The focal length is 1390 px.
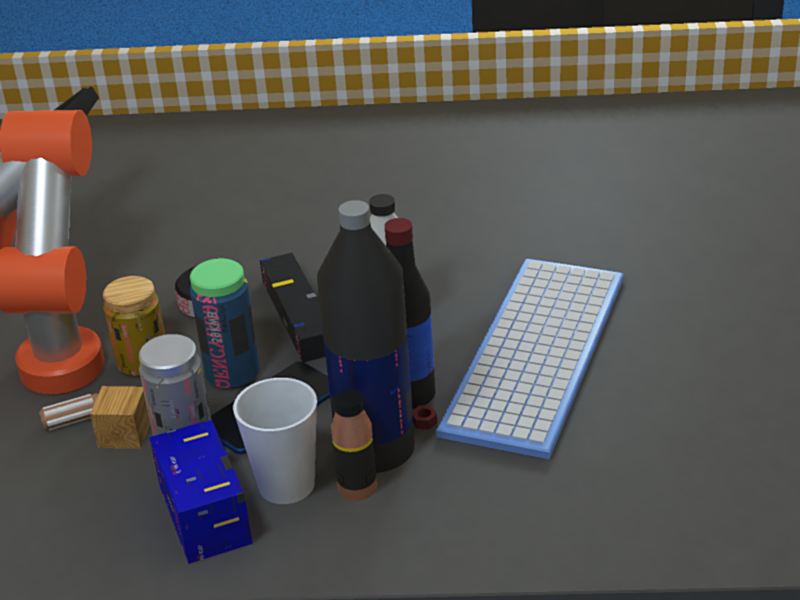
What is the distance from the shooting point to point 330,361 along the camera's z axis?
1.454 meters

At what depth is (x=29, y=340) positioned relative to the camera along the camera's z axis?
169.7cm

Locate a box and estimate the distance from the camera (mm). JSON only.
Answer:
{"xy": [201, 491], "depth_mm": 1400}

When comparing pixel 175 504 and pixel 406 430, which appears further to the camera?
pixel 406 430

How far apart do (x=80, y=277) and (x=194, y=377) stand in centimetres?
25.2

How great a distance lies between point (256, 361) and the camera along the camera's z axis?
165.3cm

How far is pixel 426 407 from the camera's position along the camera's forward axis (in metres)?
1.581

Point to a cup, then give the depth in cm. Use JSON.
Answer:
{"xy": [284, 447], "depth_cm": 142.7}

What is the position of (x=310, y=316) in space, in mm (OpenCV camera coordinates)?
(-110, 20, 1702)

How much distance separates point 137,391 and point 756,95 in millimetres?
1131

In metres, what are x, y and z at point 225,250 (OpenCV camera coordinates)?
(-0.239, -0.068, 1.902)

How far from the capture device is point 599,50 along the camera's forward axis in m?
2.170

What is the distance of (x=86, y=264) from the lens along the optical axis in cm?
189.4

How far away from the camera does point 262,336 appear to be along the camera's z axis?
173.5cm

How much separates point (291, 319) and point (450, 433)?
0.897 ft

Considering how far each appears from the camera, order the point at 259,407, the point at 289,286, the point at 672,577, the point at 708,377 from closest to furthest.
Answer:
the point at 672,577 → the point at 259,407 → the point at 708,377 → the point at 289,286

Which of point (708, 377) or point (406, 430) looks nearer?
point (406, 430)

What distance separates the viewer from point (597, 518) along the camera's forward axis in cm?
143.9

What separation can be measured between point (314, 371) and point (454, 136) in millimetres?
609
